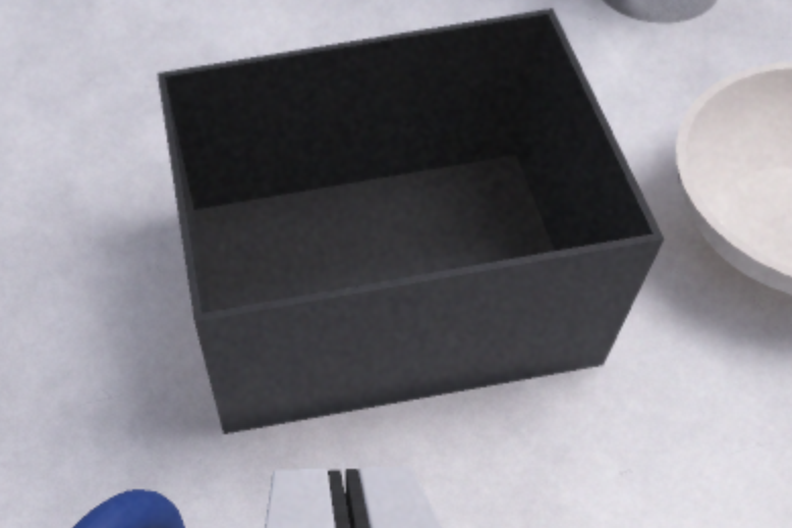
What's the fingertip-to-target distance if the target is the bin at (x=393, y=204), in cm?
18.4cm
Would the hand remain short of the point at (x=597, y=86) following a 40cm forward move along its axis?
nope
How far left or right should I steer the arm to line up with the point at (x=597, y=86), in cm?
11.1cm right
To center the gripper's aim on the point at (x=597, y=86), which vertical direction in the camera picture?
up
